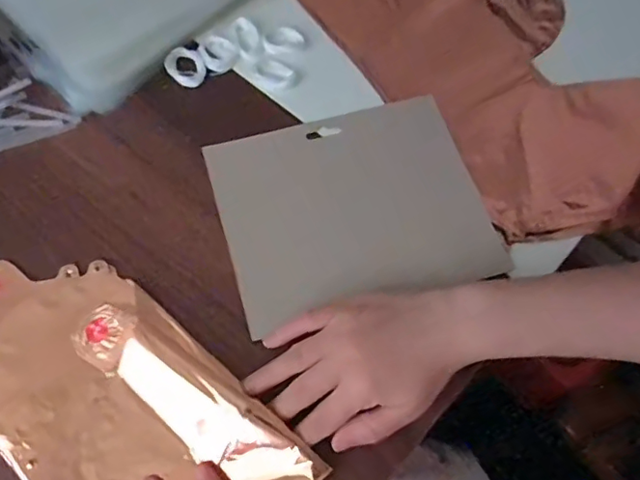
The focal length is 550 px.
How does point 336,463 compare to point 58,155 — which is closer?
point 336,463

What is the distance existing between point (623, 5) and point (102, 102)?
53.6 cm

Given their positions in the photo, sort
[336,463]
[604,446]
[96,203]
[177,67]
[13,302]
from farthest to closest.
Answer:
[604,446] > [177,67] > [96,203] > [13,302] > [336,463]

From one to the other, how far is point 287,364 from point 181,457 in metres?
0.09

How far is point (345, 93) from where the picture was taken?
46.5cm

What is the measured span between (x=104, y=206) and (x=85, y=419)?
16.5 centimetres

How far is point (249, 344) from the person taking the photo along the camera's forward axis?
36.9 cm

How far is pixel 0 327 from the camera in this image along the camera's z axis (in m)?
0.37

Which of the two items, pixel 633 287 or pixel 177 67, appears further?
pixel 177 67

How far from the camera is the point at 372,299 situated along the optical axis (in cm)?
34.7

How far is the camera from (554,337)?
1.137 ft

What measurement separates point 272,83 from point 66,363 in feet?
0.89

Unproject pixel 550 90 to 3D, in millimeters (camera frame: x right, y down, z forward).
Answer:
(193, -124, 480)

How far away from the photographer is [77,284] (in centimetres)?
38.3

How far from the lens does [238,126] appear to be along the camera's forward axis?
1.497ft

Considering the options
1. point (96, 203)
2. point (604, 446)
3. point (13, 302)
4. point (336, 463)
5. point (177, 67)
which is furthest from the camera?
point (604, 446)

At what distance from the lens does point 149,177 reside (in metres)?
0.44

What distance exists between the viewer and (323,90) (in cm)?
46.8

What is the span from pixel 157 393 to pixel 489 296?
22.0 cm

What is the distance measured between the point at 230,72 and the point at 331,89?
0.284 feet

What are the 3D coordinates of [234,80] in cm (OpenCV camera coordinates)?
(-7.3, -13.2, 47.0)

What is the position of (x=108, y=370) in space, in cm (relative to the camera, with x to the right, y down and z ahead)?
(-14.0, 8.6, 35.2)

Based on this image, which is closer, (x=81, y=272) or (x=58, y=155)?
(x=81, y=272)
